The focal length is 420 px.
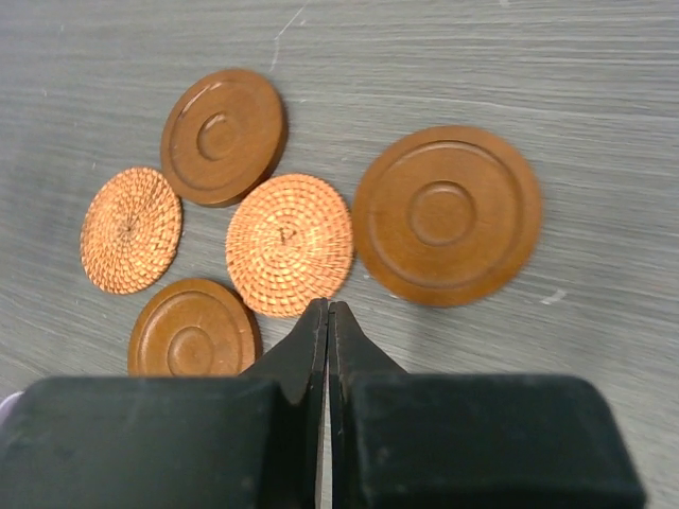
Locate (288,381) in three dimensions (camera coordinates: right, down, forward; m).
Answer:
(-0.009, 0.023, 0.078)

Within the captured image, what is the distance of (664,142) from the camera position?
0.22 meters

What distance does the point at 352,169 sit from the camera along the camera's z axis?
282 mm

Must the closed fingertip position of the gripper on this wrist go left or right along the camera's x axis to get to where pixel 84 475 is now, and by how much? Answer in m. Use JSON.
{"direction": "left", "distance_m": 0.016}

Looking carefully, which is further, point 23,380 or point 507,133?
point 23,380

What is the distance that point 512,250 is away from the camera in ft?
0.74

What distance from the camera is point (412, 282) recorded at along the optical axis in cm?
24.3

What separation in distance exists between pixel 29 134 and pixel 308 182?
0.33 m

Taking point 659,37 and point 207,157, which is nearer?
point 659,37

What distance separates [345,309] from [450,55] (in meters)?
0.21

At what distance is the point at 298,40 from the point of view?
31.7 centimetres

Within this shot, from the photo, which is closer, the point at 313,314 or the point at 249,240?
the point at 313,314

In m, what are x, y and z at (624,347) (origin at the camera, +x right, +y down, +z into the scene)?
(0.148, 0.045, 0.210)

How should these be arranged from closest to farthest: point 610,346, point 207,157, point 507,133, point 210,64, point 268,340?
point 610,346 → point 507,133 → point 268,340 → point 207,157 → point 210,64

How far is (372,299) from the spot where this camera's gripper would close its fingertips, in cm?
11.5

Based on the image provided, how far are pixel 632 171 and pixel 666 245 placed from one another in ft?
0.14

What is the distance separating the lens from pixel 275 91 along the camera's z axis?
0.998 feet

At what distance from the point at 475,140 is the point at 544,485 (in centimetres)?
24.1

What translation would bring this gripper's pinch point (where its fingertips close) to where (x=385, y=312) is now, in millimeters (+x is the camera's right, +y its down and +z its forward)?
(34, 15, 107)

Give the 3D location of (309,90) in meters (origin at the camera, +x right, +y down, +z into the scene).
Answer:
(-0.018, -0.124, 0.305)

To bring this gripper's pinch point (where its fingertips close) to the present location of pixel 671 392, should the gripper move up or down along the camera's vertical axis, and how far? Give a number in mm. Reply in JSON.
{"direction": "down", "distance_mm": 47}

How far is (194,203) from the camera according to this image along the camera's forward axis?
31.3 centimetres

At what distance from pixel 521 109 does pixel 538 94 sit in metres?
0.01

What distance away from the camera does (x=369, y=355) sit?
0.302 feet

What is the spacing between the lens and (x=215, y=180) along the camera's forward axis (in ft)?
1.02

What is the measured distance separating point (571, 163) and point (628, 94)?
0.157 feet

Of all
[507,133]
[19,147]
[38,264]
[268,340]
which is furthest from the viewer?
[19,147]
